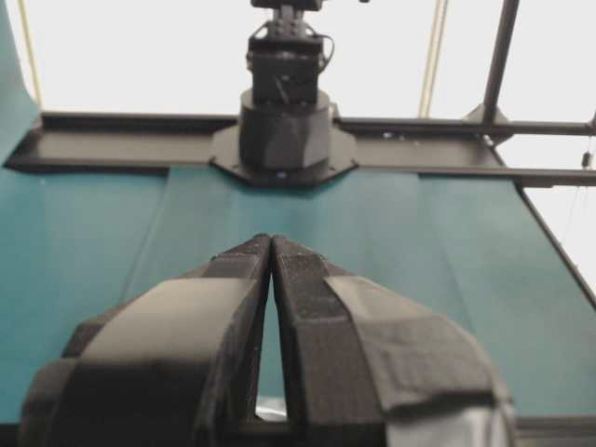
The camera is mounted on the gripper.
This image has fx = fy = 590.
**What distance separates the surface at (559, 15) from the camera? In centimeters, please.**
118.3 cm

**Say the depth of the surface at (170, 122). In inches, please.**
36.4 in

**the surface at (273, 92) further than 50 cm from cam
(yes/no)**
Yes

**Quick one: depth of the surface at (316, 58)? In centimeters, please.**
71.5 cm

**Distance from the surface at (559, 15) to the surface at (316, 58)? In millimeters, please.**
726 mm

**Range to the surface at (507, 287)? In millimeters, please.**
613 mm

